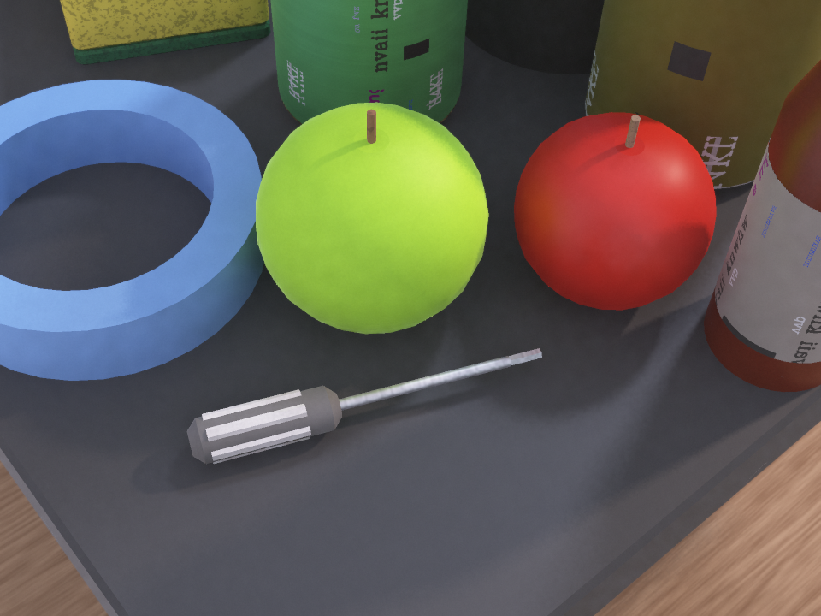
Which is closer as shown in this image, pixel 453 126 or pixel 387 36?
pixel 387 36

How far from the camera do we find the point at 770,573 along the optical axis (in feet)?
3.136

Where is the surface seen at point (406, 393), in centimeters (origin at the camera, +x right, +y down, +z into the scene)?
(-0.1, 2.4, 32.8)

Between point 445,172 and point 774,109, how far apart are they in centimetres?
11.6

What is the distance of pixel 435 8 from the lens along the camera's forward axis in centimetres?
35.7

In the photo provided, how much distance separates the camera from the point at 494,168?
15.50 inches

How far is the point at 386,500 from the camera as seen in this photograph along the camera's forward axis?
314 millimetres

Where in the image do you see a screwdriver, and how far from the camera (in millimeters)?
(305, 413), 315 millimeters

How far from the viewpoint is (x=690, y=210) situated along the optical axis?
12.63 inches

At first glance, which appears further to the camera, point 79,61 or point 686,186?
point 79,61

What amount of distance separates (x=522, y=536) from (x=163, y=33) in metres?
0.231

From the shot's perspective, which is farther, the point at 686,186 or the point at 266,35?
the point at 266,35

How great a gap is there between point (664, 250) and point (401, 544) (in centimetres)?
10.9

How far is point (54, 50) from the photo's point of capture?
16.79 inches

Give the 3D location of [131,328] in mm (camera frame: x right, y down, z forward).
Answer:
(-79, 6, 322)

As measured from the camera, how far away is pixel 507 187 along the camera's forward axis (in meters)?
0.388

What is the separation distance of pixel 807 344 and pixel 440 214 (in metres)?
0.110

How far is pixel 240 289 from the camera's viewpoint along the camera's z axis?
13.72 inches
